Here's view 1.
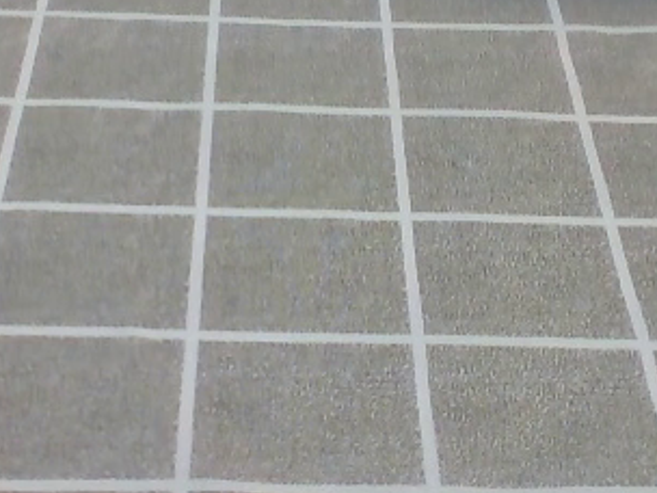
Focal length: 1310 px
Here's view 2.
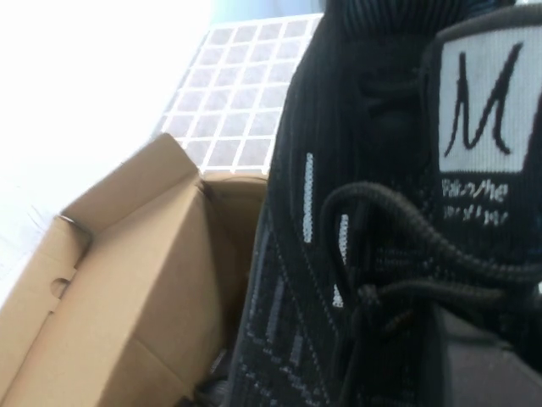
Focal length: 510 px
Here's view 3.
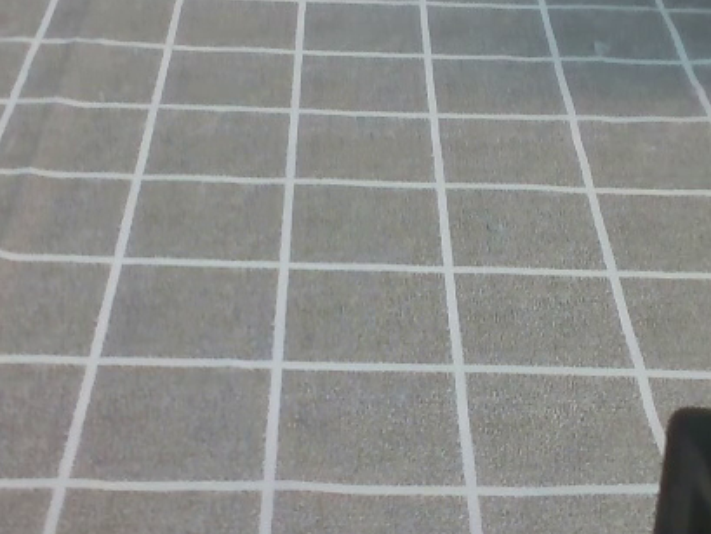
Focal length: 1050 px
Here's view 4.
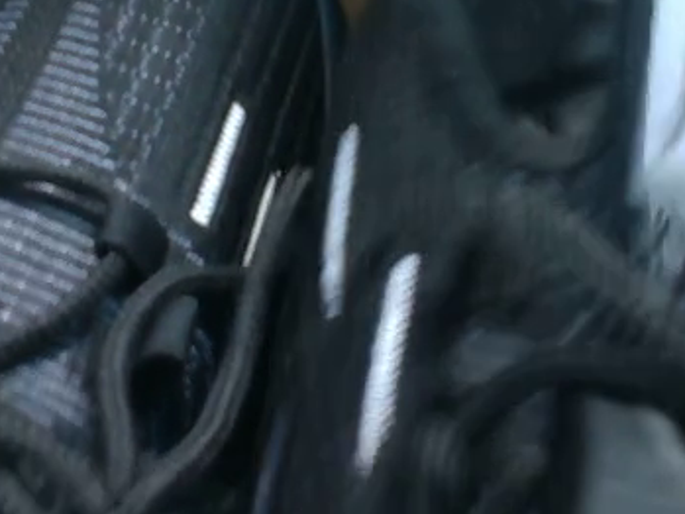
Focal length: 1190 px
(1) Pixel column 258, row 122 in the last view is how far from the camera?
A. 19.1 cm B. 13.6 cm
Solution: A
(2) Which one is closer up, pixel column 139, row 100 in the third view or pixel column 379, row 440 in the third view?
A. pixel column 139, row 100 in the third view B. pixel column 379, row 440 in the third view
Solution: B
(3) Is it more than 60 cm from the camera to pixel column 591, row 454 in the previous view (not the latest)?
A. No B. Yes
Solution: A
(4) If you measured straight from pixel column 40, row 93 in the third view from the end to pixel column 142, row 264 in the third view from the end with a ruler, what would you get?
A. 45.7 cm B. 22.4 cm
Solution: B
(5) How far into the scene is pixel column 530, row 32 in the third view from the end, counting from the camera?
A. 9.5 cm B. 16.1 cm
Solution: A
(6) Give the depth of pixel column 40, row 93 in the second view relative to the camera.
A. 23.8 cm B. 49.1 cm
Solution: B
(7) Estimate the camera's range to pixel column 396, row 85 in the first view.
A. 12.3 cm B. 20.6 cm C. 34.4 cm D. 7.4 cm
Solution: C
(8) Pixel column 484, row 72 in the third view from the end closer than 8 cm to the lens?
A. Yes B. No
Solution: B
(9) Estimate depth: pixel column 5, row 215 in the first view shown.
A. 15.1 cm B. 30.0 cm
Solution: B
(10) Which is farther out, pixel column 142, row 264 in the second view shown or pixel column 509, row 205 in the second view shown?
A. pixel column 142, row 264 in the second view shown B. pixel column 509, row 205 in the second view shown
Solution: A
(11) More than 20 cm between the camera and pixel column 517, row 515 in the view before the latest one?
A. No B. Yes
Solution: B
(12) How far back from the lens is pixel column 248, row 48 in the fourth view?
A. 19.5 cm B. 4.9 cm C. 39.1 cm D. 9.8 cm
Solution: A
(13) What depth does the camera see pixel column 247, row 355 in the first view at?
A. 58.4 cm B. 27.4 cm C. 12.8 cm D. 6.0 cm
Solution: B
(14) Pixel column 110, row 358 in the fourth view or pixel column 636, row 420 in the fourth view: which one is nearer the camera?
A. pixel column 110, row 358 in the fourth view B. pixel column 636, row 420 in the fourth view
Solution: B
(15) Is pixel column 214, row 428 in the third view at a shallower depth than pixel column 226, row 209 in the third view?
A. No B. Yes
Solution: B
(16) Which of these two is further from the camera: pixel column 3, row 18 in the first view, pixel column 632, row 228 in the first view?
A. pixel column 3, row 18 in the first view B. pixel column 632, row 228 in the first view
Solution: A
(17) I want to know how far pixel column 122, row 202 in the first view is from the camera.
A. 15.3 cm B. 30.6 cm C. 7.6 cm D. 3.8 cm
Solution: B
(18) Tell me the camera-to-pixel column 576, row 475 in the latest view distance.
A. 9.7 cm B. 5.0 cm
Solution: A
